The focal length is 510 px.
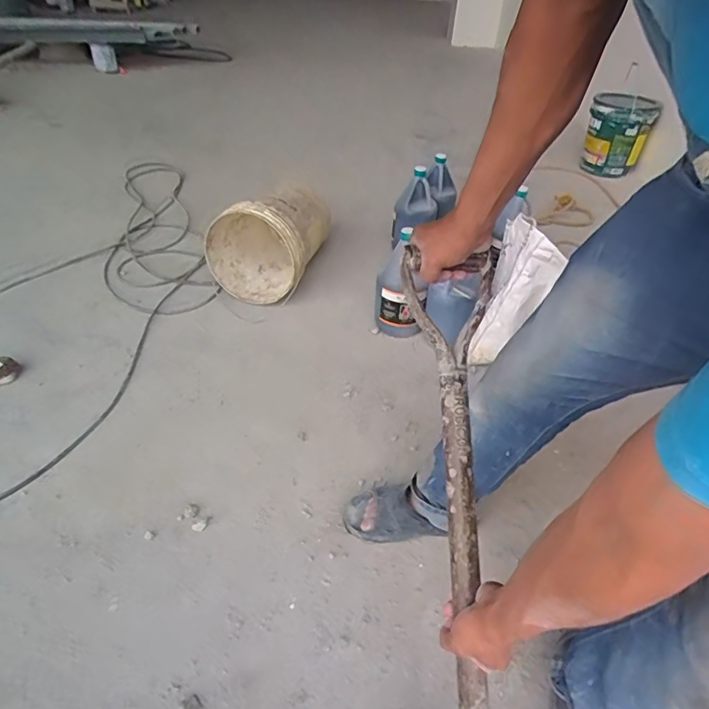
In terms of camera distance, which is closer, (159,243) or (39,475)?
(39,475)

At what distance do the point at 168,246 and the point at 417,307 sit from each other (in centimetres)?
132.9

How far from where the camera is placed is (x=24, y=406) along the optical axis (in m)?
1.169

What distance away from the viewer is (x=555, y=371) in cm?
63.9

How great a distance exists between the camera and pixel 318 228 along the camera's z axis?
157.4 cm

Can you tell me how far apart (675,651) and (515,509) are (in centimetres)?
57.8

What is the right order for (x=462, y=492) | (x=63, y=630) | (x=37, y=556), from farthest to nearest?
(x=37, y=556)
(x=63, y=630)
(x=462, y=492)

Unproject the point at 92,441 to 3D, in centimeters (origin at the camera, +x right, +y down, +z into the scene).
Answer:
(-57.5, 19.0, 111.9)

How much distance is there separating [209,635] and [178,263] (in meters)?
1.145

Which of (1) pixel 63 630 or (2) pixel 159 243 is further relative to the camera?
(2) pixel 159 243

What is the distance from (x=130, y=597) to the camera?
0.891 m

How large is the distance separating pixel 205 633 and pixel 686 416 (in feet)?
2.815

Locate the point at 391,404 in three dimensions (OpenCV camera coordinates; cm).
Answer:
(9.0, 12.5, 126.1)

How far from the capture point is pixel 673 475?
245mm

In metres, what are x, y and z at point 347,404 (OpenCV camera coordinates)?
(-0.016, 0.124, 1.258)

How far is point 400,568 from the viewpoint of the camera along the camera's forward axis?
3.144 ft

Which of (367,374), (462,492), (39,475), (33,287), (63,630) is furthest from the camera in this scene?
(33,287)

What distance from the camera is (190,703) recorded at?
2.544 feet

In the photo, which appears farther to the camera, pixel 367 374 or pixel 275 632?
pixel 367 374

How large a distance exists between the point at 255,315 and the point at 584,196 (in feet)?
4.862

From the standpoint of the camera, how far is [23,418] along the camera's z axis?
1.148 metres

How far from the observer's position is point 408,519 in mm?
979

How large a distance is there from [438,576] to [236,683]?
0.389 meters
